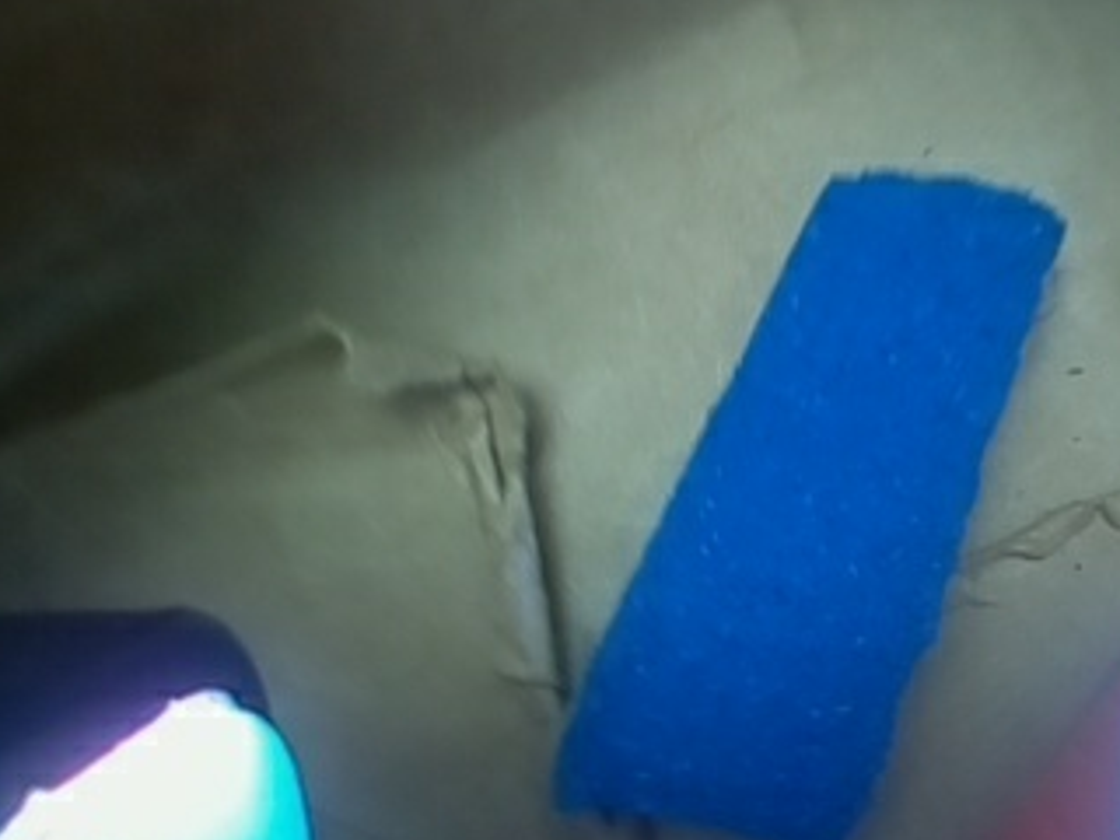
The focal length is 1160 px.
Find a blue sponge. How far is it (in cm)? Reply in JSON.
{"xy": [768, 638], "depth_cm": 10.8}
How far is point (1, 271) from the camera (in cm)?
13.4
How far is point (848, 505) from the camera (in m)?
0.11
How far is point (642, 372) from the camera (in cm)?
13.6
